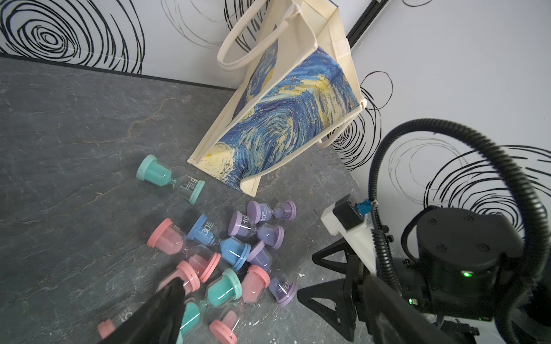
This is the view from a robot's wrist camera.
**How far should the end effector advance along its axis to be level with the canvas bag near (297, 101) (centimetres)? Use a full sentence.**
For the fingertips to be even with the canvas bag near (297, 101), the arm must advance 26.6 cm.

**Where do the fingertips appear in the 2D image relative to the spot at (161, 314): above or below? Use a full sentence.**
In the 2D image, the fingertips are above the spot at (161, 314).

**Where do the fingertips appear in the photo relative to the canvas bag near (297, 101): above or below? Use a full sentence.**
In the photo, the fingertips are below the canvas bag near (297, 101).

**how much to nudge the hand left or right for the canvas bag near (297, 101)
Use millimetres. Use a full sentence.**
The lateral shift required before the jaws line up with the canvas bag near (297, 101) is 39 mm right.

